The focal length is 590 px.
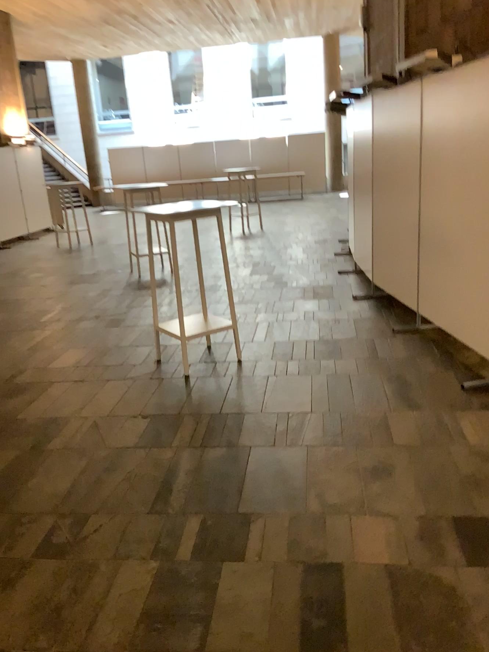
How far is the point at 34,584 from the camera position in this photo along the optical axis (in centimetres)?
222

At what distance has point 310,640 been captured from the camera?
6.15 feet

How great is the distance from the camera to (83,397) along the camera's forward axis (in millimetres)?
3894

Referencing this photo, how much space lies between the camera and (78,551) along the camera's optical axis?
7.80 feet

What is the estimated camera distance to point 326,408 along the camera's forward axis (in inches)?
136

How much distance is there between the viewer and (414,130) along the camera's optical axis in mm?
4444

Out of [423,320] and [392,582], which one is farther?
[423,320]

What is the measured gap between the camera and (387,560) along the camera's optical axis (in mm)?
2198

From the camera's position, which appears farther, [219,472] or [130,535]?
[219,472]

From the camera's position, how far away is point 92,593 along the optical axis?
2.15m

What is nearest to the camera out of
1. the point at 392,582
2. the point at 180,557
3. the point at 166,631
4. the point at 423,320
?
the point at 166,631

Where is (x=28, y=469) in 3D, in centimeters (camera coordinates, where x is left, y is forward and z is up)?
(112, 305, -74)

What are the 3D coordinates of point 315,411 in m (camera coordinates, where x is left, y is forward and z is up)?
(-0.41, 3.43, -0.50)

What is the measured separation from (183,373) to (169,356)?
15.5 inches

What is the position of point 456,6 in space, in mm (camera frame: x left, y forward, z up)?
(-1407, 3891, 2126)

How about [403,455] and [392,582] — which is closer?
[392,582]

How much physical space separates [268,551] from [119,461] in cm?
108

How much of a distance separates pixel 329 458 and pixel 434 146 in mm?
2445

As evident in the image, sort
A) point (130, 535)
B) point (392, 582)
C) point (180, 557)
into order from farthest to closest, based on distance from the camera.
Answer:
point (130, 535)
point (180, 557)
point (392, 582)

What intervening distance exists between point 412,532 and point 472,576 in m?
0.29

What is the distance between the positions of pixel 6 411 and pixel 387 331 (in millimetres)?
2856

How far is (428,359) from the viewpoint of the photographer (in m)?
4.05

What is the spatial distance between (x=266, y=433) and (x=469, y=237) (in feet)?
5.87
